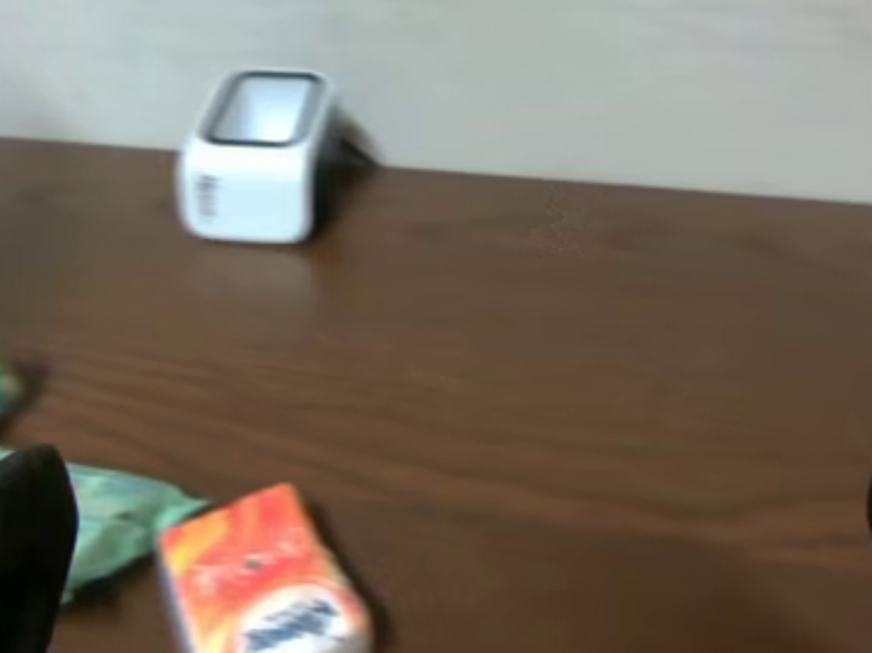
Which way should you move, and how far in each direction, so you point directly at the orange packet, in centimetres? Round it.
Left 6cm, then down 14cm
